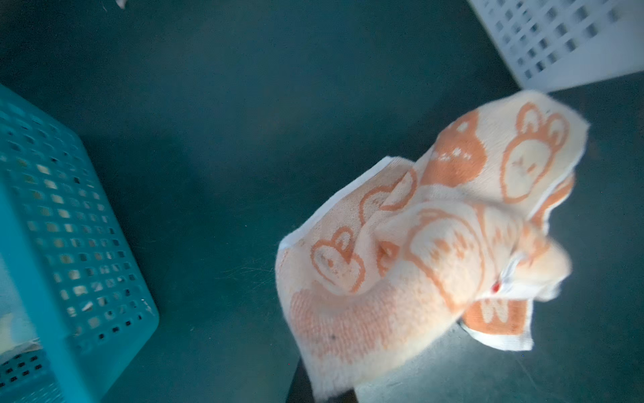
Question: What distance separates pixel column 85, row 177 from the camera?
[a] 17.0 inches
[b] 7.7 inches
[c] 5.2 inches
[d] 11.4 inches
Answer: b

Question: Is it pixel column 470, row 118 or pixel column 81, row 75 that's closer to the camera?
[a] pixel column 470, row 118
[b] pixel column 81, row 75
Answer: a

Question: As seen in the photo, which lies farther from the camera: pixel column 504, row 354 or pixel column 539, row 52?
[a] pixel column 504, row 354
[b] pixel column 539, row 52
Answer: a

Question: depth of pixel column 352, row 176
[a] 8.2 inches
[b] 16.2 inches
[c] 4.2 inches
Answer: a

